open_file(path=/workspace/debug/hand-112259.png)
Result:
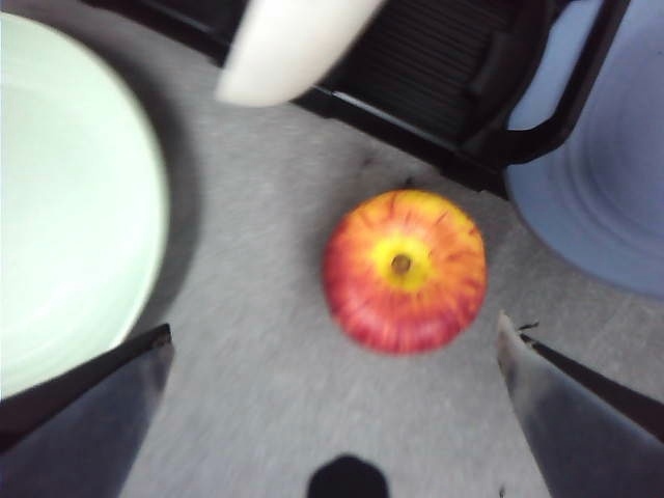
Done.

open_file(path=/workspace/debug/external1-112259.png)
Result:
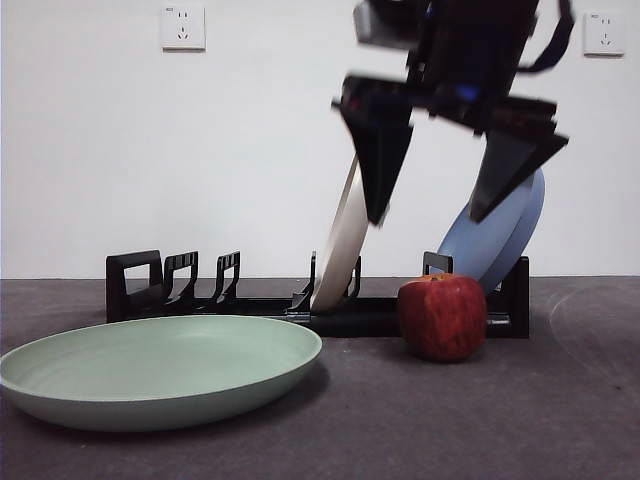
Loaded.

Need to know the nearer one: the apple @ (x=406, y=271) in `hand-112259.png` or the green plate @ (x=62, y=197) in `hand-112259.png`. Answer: the apple
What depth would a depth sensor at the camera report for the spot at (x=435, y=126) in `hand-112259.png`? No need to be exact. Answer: approximately 24 cm
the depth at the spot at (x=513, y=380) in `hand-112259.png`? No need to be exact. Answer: approximately 12 cm
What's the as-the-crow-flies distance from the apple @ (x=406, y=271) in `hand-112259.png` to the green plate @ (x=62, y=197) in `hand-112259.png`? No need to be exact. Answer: approximately 18 cm
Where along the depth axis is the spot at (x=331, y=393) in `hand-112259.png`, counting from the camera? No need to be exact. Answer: approximately 24 cm
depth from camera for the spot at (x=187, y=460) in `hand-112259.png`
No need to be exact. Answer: approximately 23 cm
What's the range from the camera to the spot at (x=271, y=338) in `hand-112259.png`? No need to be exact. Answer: approximately 24 cm
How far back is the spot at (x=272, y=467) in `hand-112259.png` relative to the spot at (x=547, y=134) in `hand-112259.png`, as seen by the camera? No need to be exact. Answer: approximately 4 cm
